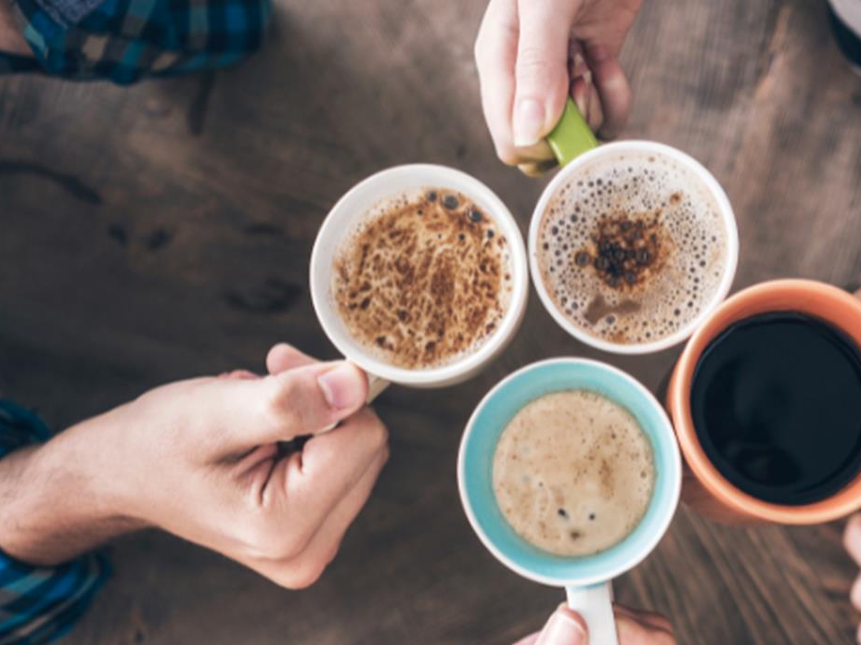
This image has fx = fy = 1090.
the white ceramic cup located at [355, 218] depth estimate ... 0.410 m
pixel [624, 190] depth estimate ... 0.409 m
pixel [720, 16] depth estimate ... 0.527 m
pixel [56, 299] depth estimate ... 0.516 m
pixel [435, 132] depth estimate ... 0.517 m
